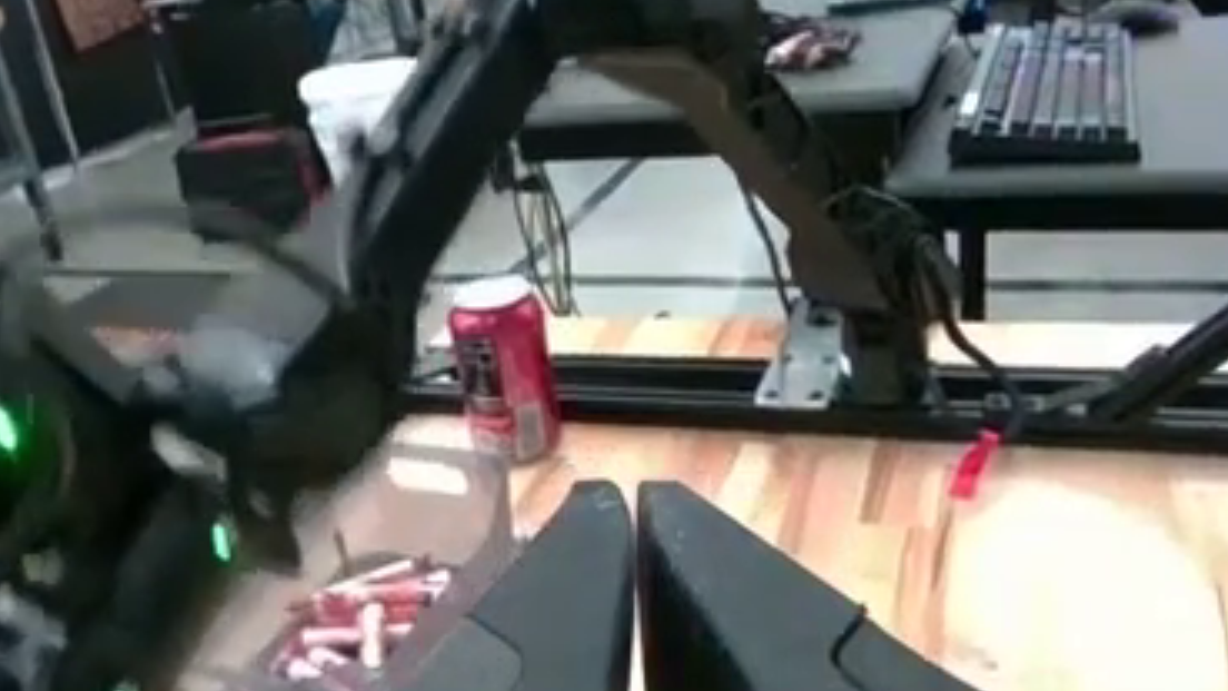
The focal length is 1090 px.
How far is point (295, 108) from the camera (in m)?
4.54
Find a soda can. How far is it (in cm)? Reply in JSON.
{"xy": [508, 362], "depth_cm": 73.4}
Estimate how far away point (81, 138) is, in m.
5.63
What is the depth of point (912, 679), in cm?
6.6
